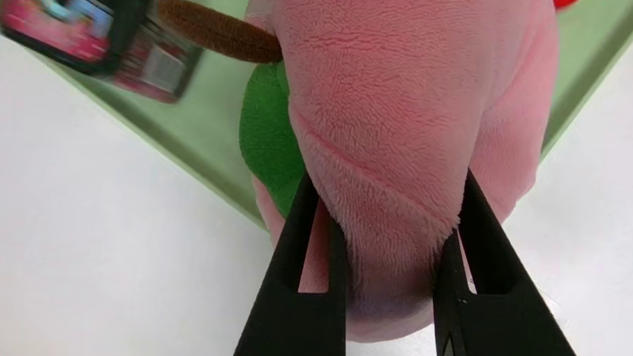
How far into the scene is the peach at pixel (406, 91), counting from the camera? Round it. 9 centimetres
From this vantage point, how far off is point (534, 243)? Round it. 23 centimetres
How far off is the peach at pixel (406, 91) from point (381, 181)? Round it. 2 centimetres
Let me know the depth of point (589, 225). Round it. 23 centimetres
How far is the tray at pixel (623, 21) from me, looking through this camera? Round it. 23 centimetres
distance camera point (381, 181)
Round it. 9 centimetres
